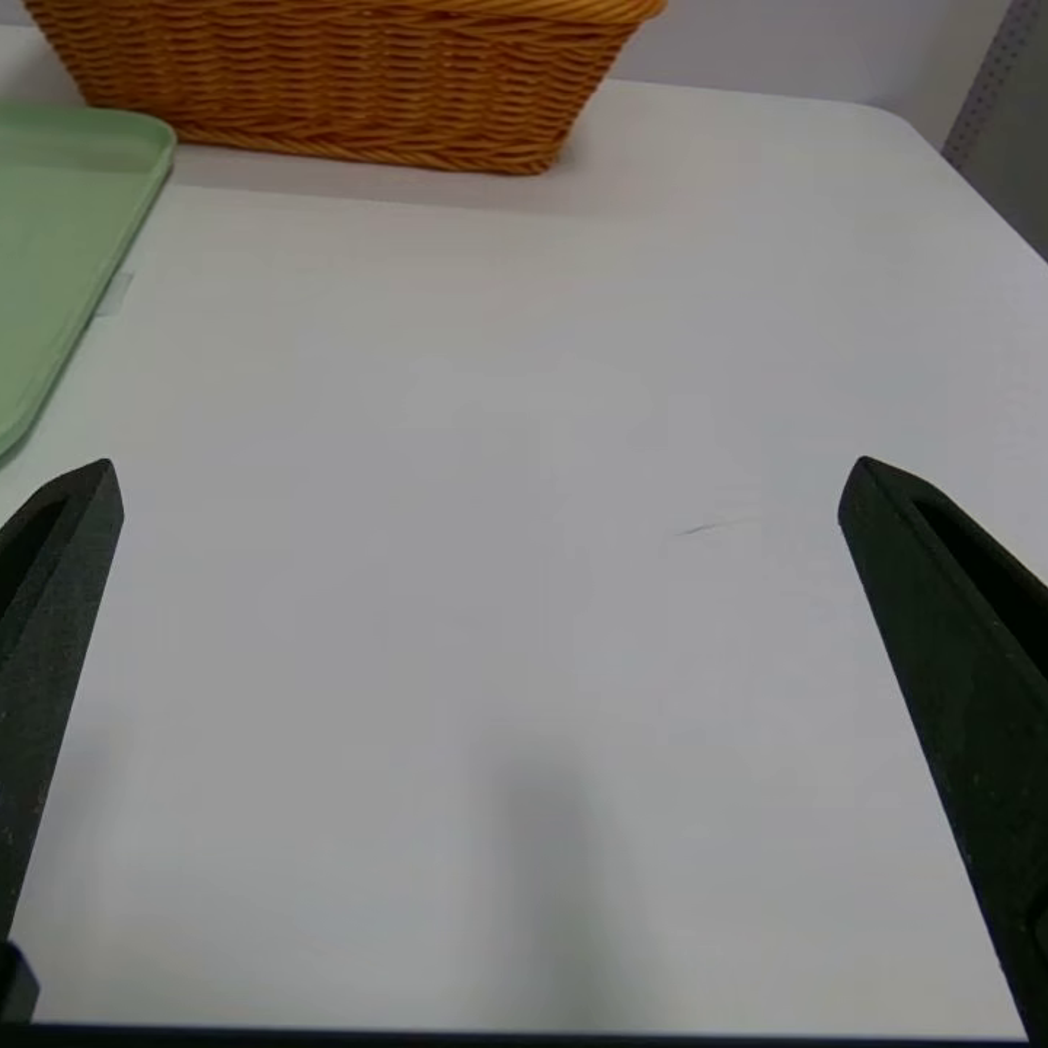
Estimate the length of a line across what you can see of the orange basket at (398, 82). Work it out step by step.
Actual span ≈ 23.3 cm
Edges: (80, 87), (594, 87)
Span in pixels = 594 - 80 = 514 px
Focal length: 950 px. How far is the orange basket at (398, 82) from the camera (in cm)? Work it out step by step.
Depth = focal length · actual span / span in pixels = 950 · 23.3 / 514 = 43.1 cm
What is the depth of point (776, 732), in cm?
22.4
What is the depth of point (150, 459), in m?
0.28
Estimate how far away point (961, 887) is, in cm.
19.9
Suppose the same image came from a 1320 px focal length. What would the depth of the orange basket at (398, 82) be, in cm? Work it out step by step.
Depth = focal length · actual span / span in pixels = 1320 · 23.3 / 514 = 59.8 cm
